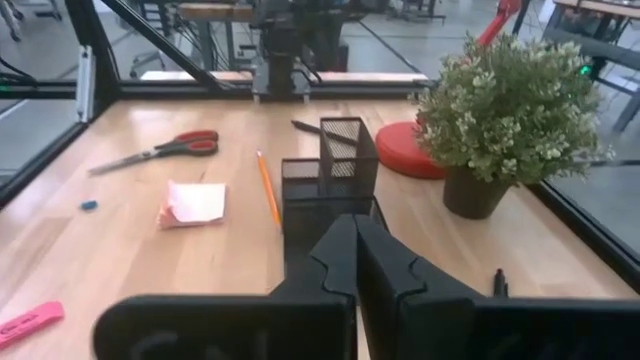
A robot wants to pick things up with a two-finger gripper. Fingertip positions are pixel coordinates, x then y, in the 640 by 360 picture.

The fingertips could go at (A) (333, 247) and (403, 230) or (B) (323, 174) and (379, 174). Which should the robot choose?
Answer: B

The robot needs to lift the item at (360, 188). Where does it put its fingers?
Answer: [[315, 167], [381, 159]]

